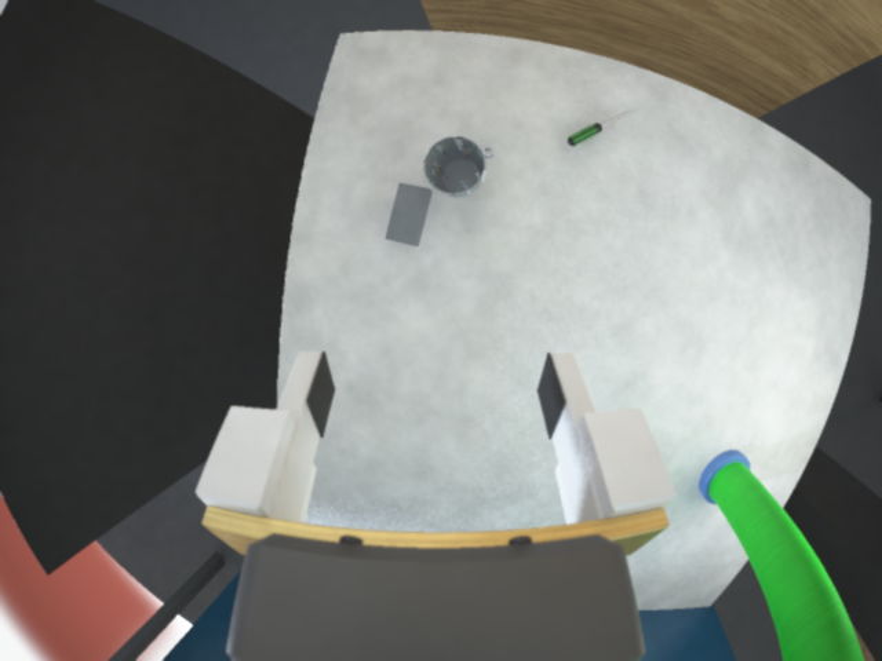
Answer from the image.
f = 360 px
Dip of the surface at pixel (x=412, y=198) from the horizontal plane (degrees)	0°
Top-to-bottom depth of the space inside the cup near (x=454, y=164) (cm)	5.4 centimeters
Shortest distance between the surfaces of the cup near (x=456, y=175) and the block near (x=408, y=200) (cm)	1.1 centimeters
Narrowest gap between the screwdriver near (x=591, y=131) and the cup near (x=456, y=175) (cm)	10.6 centimeters
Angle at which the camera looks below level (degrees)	75°
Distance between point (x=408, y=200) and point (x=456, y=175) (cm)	6.3 centimeters
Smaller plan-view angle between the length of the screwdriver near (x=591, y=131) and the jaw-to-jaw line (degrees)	33°
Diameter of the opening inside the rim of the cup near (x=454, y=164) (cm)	6.1 centimeters
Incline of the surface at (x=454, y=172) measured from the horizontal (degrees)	1°
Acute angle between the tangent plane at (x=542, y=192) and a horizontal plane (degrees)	0°
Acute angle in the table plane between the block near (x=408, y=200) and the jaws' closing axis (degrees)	76°
